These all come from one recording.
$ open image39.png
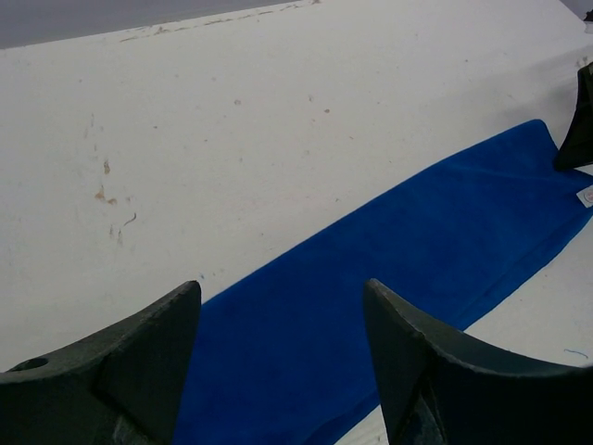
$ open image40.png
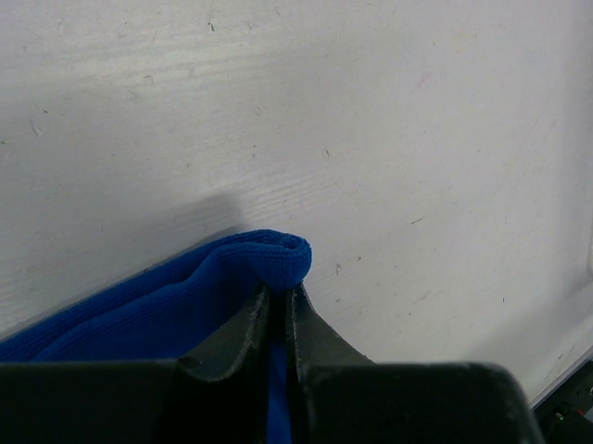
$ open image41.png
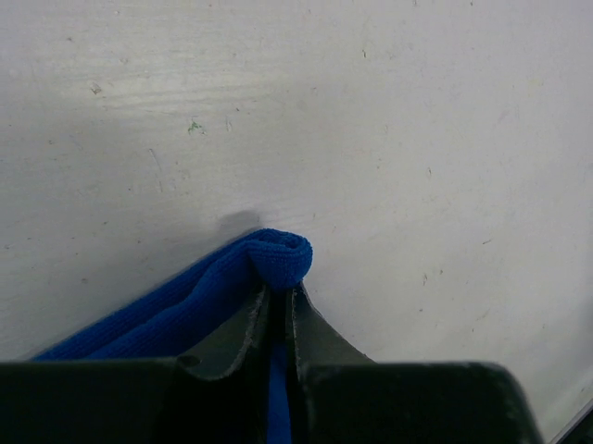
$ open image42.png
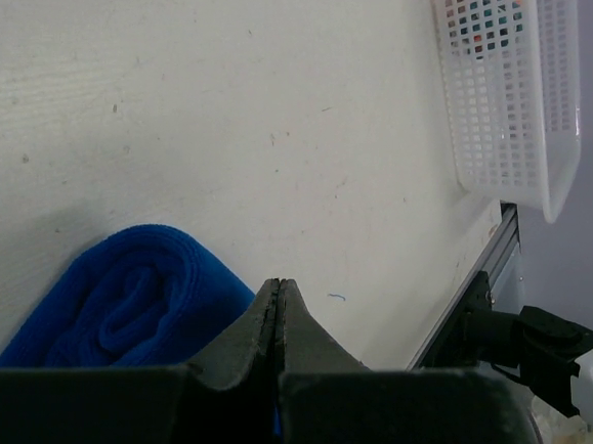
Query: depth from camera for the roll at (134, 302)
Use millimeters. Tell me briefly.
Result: The roll at (134, 302) sits about 146 mm away.
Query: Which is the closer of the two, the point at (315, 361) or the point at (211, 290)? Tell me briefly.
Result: The closer one is the point at (315, 361).
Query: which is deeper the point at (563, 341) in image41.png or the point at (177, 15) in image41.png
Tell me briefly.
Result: The more distant is the point at (563, 341) in image41.png.
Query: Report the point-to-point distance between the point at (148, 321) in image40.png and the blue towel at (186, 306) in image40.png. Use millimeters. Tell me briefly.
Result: Approximately 16 mm.
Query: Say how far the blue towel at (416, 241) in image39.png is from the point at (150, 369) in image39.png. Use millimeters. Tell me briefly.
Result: 317 mm or so.
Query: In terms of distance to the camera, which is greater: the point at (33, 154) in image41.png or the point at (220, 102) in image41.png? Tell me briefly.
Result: The point at (220, 102) in image41.png is the more distant one.
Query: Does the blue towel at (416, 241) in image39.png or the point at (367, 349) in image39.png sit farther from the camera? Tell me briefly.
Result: the blue towel at (416, 241) in image39.png
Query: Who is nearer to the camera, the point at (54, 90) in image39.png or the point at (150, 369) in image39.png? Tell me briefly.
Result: The point at (150, 369) in image39.png.
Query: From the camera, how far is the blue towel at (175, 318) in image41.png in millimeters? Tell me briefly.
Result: It's 139 mm away.
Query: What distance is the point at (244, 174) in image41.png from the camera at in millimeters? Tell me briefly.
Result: 146 mm or so.
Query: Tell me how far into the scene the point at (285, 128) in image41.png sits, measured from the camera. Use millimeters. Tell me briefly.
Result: Roughly 151 mm.
